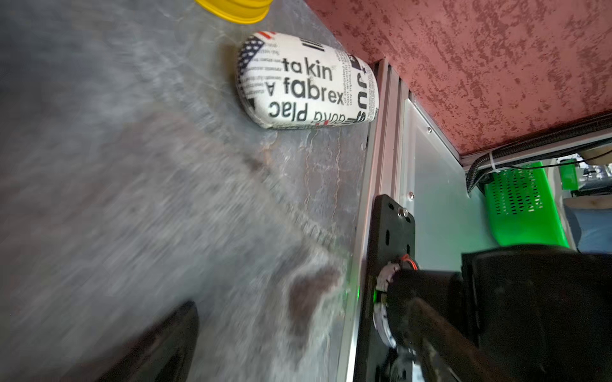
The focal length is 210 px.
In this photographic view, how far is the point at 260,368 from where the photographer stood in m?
0.13

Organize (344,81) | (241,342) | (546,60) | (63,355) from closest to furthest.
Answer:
(63,355)
(241,342)
(344,81)
(546,60)

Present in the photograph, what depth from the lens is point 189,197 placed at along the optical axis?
12.7cm

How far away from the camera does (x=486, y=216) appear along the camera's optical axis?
0.47m

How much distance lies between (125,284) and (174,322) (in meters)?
0.04

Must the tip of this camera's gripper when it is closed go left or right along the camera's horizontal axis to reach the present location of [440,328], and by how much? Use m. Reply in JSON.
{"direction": "right", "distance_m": 0.048}

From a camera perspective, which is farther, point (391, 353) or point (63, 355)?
point (391, 353)

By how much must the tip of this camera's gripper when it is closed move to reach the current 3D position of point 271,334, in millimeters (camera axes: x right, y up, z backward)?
(-21, -38, -44)

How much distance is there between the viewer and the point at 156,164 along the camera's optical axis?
0.12 m

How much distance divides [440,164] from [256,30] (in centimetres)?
34.5

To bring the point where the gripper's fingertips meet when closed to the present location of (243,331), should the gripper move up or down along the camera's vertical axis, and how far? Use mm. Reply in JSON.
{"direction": "down", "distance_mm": 30}

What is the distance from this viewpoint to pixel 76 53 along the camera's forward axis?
0.355 ft

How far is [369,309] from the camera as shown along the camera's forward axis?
0.19 m

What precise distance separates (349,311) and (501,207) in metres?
0.47

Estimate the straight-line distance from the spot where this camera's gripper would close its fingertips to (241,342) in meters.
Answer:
0.06

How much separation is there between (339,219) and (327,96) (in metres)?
0.10

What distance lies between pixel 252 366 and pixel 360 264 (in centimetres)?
11.7

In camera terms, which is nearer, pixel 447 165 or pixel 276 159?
pixel 276 159

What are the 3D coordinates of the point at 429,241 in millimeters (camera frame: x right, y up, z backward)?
(173, -67, -294)

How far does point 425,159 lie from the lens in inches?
13.23

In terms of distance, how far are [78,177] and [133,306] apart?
0.204ft

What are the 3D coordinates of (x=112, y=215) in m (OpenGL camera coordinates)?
(-0.093, -0.012, -0.104)

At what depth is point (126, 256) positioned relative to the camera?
10.4 cm

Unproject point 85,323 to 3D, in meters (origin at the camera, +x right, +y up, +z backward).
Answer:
(-0.094, -0.054, -0.092)

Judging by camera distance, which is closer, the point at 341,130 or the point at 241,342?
the point at 241,342

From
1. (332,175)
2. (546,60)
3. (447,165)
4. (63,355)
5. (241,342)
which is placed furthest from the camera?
(447,165)

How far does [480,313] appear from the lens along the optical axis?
0.13m
